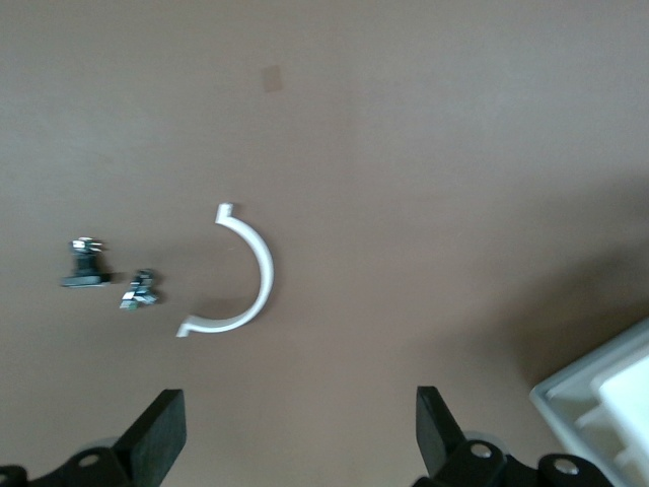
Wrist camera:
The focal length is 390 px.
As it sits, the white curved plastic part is 1.7 cm tall.
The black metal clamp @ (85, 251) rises 2.2 cm from the table.
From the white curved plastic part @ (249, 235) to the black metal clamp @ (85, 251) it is 22.3 cm.
